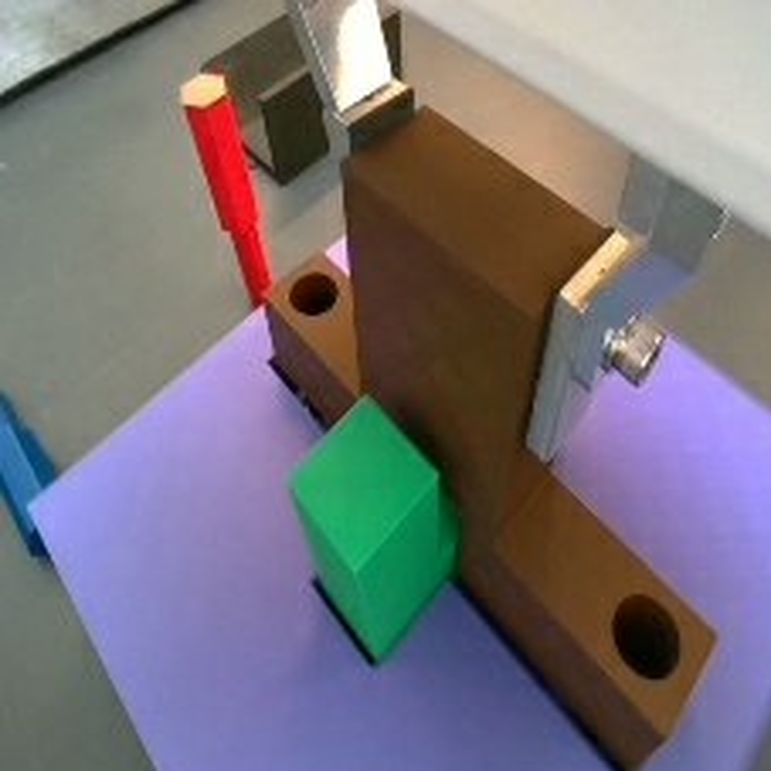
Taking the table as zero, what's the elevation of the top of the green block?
0.106m.

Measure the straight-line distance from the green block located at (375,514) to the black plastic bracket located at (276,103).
0.278m.

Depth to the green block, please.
0.140m.

